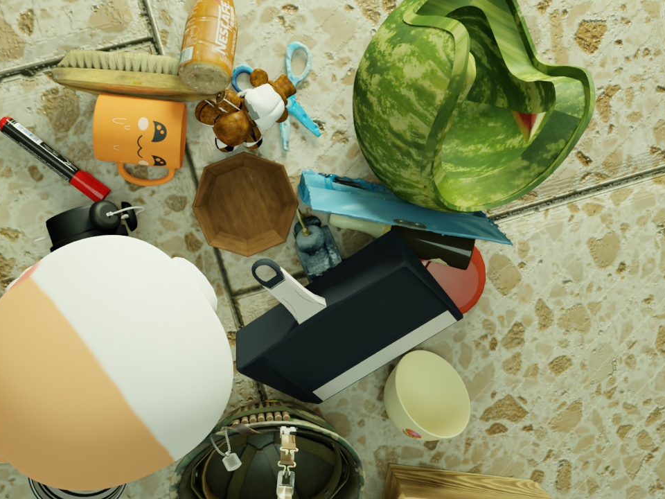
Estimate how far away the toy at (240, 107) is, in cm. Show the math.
Opposite edges: (213, 132), (294, 85)
True size across the line of sight ≈ 11.2 cm
Size in the image = √((294 − 213)² + (132 − 85)²) = 94 px
Focal length ≈ 640 px
Distance = focal length × true size / size in the image = 640 × 11.2 / 94 = 76.3 cm
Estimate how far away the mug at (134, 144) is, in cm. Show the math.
Opposite edges: (92, 140), (186, 140)
True size across the line of sight ≈ 11.1 cm
Size in the image = 186 − 92 = 94 px
Distance = focal length × true size / size in the image = 640 × 11.1 / 94 = 75.6 cm
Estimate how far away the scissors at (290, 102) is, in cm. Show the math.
Opposite edges: (247, 65), (285, 150)
True size across the line of sight ≈ 11.6 cm
Size in the image = √((285 − 247)² + (150 − 65)²) = 93 px
Distance = focal length × true size / size in the image = 640 × 11.6 / 93 = 79.8 cm
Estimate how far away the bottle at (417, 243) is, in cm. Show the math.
Opposite edges: (330, 225), (474, 253)
True size across the line of sight ≈ 18.6 cm
Size in the image = √((474 − 330)² + (253 − 225)²) = 147 px
Distance = focal length × true size / size in the image = 640 × 18.6 / 147 = 81.0 cm
